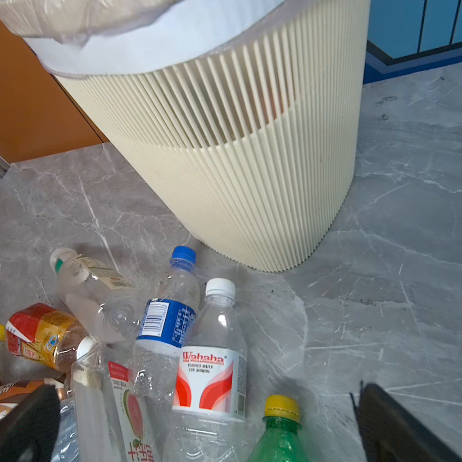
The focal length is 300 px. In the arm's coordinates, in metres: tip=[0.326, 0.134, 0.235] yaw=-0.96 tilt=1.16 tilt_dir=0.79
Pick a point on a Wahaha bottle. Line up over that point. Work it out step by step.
Wahaha bottle: pixel (208, 375)
Where the gripper would land: (298, 444)
Error right in the picture ~ -0.063 m
Error up in the picture ~ 0.046 m
Picture right, in the arm's axes = (cos(yaw), sin(yaw)) = (cos(-0.96), sin(-0.96)) = (0.574, -0.819)
Picture up, in the arm's axes = (-sin(yaw), cos(yaw)) = (0.819, 0.574)
Move = error right * picture right + error up * picture up = -0.063 * (0.574, -0.819) + 0.046 * (0.819, 0.574) = (0.002, 0.078) m
Goal = tip + move = (0.326, 0.134) + (0.002, 0.078) = (0.328, 0.212) m
Length of the move = sqrt(0.002**2 + 0.078**2) = 0.078 m
Lined up already (within 0.02 m)? 0.078 >= 0.02, so no
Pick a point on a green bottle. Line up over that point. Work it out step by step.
Green bottle: pixel (280, 460)
Where the gripper would land: (298, 444)
Error right in the picture ~ -0.013 m
Error up in the picture ~ -0.009 m
Picture right, in the arm's axes = (cos(yaw), sin(yaw)) = (cos(-0.96), sin(-0.96)) = (0.574, -0.819)
Picture up, in the arm's axes = (-sin(yaw), cos(yaw)) = (0.819, 0.574)
Move = error right * picture right + error up * picture up = -0.013 * (0.574, -0.819) + (-0.009) * (0.819, 0.574) = (-0.015, 0.005) m
Goal = tip + move = (0.326, 0.134) + (-0.015, 0.005) = (0.311, 0.139) m
Length of the move = sqrt((-0.015)**2 + 0.005**2) = 0.016 m
Lined up already (within 0.02 m)? 0.016 < 0.02, so yes
